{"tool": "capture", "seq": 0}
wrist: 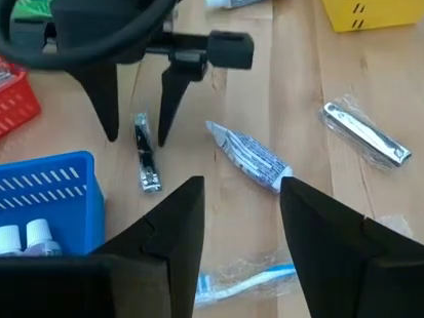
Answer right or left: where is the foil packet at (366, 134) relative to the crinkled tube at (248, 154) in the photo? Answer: Right.
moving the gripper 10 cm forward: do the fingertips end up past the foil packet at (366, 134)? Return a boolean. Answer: False
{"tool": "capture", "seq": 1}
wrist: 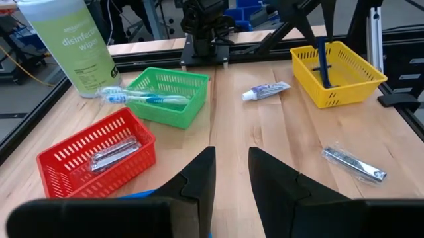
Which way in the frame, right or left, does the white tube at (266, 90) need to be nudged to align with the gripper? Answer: Left.
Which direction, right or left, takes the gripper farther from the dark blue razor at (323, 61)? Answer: Left.
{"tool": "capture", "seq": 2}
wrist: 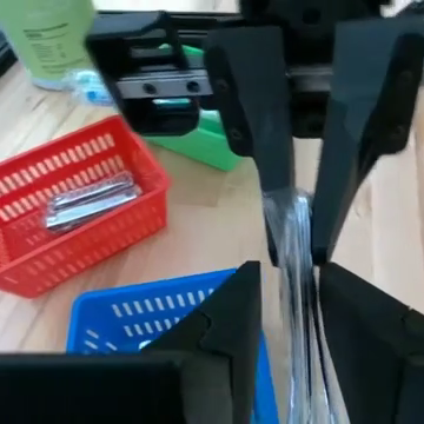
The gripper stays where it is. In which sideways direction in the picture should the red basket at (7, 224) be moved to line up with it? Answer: Right.
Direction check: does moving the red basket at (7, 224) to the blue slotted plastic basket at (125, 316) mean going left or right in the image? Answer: Right.
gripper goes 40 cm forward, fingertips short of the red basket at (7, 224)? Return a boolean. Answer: False
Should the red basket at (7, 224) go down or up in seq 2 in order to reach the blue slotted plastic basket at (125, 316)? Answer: Down.
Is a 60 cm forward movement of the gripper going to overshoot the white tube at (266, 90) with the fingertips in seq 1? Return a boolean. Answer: True
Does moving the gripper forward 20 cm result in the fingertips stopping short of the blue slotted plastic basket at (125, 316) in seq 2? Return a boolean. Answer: False
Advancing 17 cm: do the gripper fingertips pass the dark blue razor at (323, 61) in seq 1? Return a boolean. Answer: False
